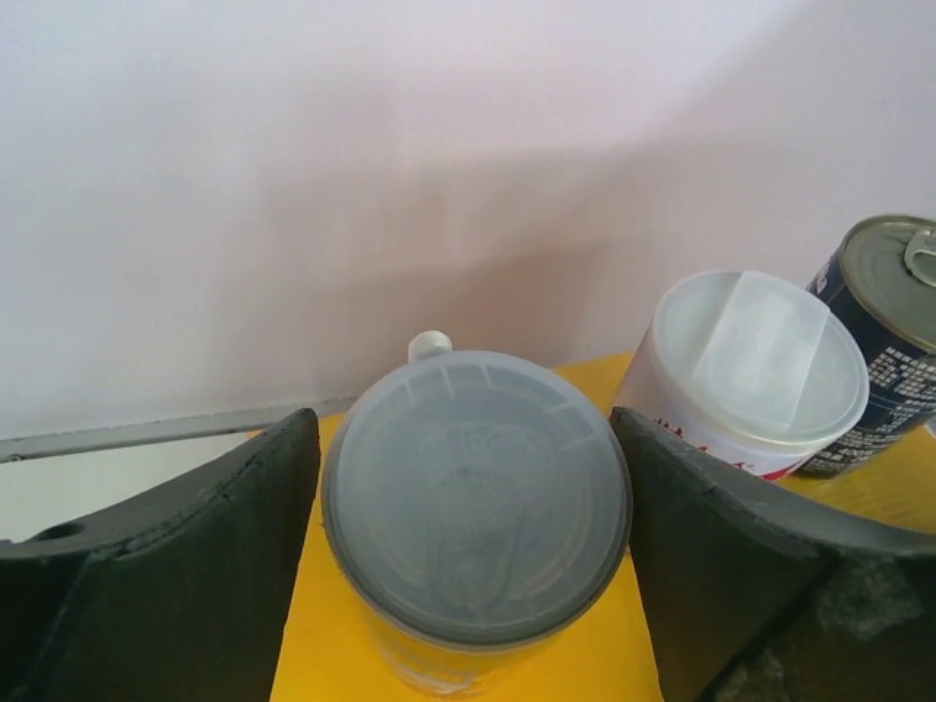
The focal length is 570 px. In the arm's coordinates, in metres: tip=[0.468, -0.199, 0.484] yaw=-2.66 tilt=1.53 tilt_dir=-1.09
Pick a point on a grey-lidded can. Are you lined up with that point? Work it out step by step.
Grey-lidded can: pixel (875, 284)
Going straight down, the gripper lands at: (463, 423)
Error right in the image ≈ 0.159 m
Error up in the image ≈ 0.077 m
Image right, in the arm's axes = (cos(yaw), sin(yaw)) = (cos(-2.66), sin(-2.66)) = (-0.886, -0.463)
Image up, in the arm's axes = (-sin(yaw), cos(yaw)) = (0.463, -0.886)
Move = error right * image right + error up * image up = 0.159 * (-0.886, -0.463) + 0.077 * (0.463, -0.886) = (-0.105, -0.142) m
Target = tip + move = (0.468, -0.199) + (-0.105, -0.142) = (0.363, -0.341) m
Distance to move = sqrt((-0.105)^2 + (-0.142)^2) = 0.177 m
Lined up (within 0.02 m)? 0.177 >= 0.02, so no
